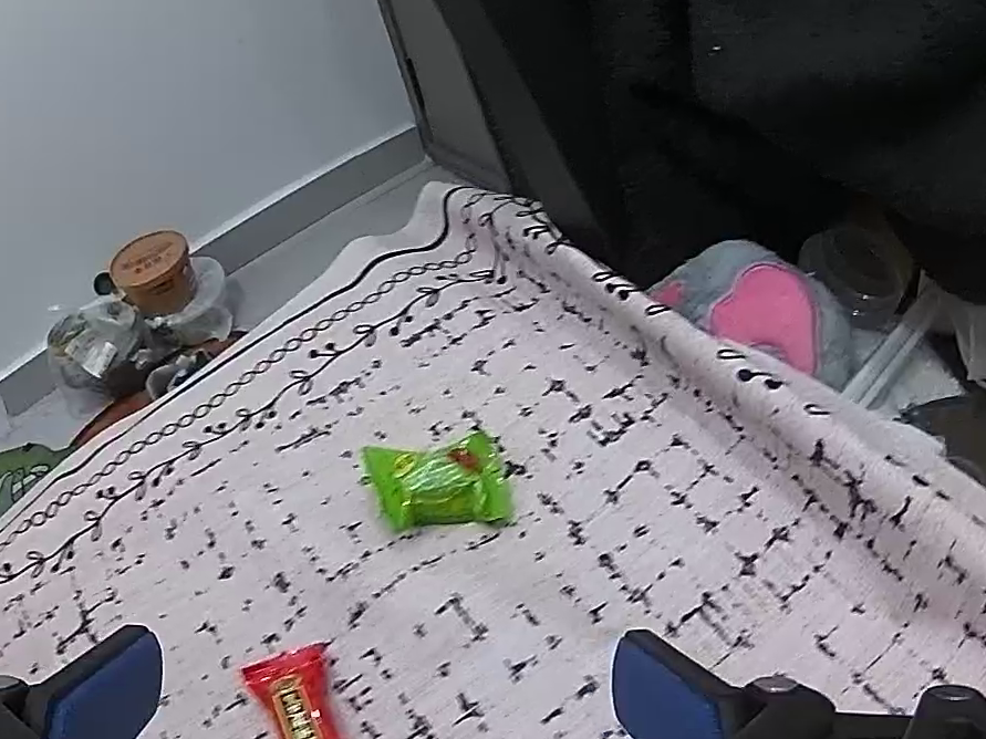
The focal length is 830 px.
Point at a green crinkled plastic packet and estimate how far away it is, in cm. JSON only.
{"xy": [436, 480], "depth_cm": 34.4}
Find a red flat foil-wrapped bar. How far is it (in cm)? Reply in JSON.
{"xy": [307, 731], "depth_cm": 30.1}
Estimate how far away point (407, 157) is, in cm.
150.6
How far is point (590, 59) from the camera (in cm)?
35.5
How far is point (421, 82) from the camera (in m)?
1.387
